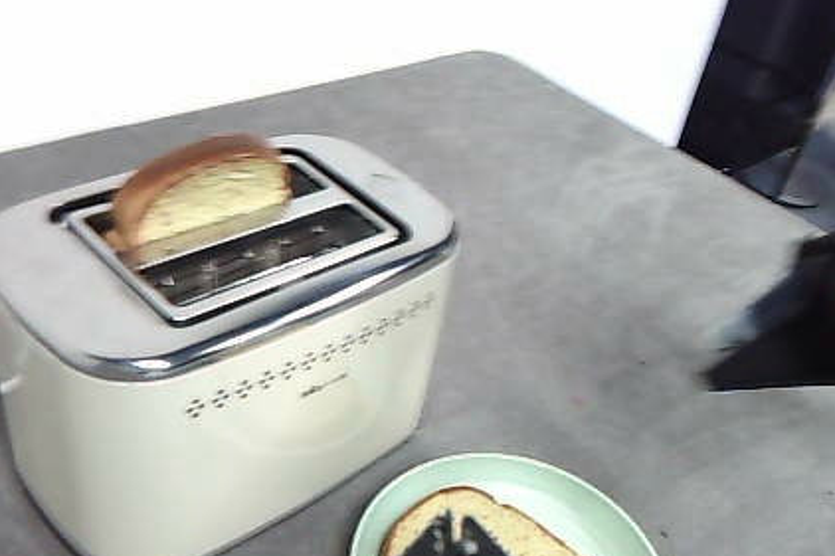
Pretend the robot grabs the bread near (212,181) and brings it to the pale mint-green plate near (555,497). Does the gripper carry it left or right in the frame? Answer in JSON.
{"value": "right"}

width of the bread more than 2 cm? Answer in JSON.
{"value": true}

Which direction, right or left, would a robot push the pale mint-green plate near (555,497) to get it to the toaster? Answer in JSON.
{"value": "left"}

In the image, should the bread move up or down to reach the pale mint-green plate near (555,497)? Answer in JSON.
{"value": "down"}

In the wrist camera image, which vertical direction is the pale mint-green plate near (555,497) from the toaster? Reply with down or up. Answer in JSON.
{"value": "down"}

